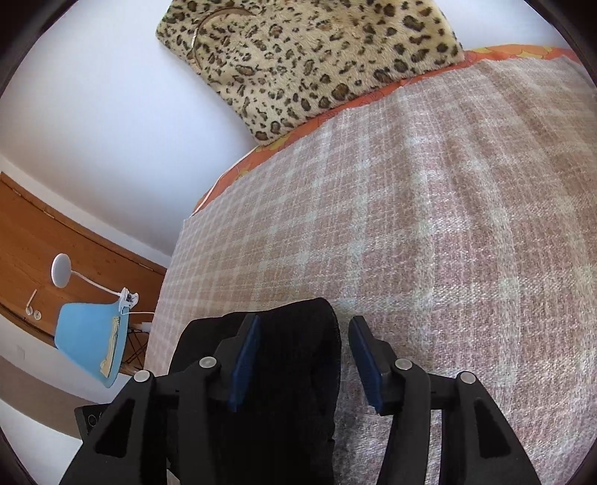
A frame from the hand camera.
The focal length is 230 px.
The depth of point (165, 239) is 127.7 cm.
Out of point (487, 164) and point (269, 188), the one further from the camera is point (269, 188).
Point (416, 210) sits 12.4 cm from the camera.
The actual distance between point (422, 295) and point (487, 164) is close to 9.3 cm.
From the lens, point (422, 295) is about 10.3 cm away.
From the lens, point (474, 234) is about 9.4 cm away.
